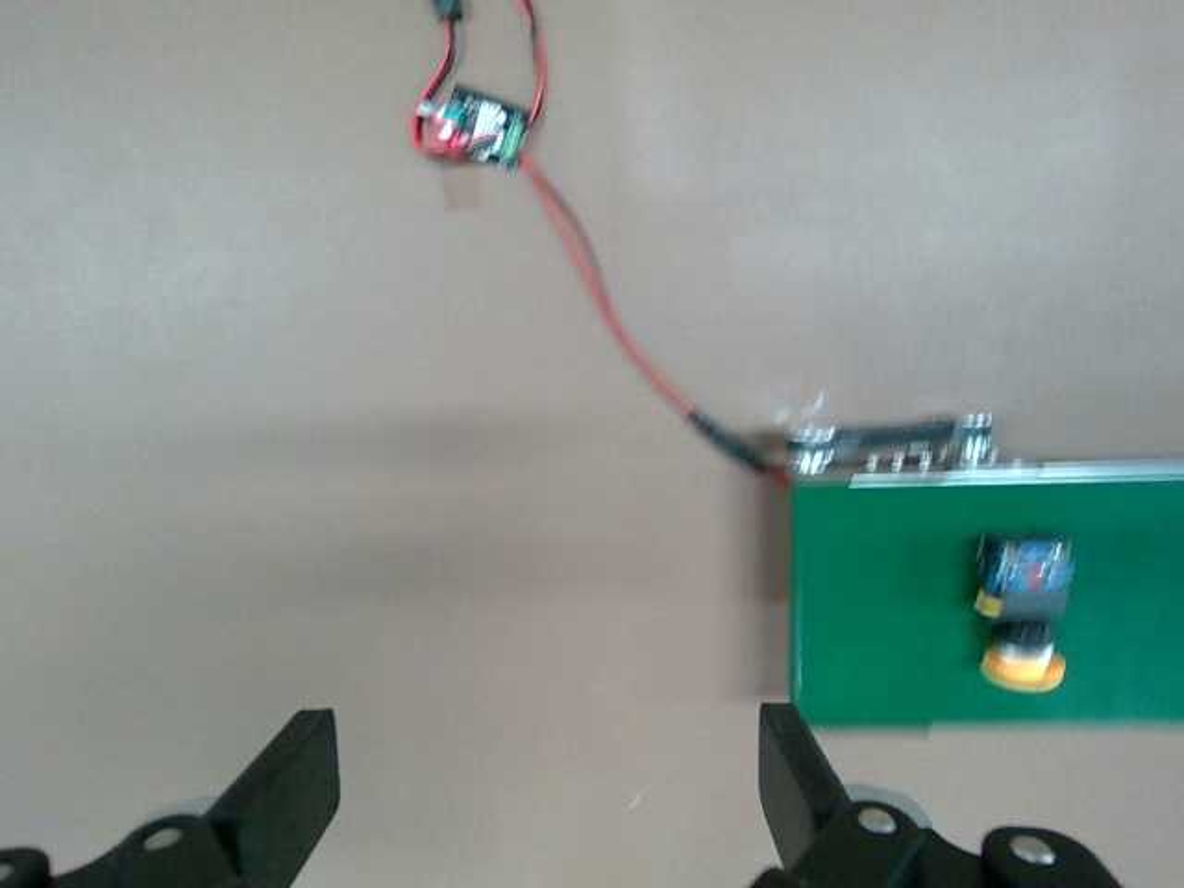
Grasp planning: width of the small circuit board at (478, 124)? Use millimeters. 37
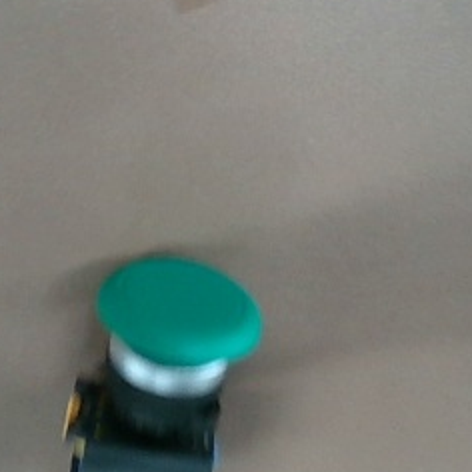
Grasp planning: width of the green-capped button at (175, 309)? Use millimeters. 38
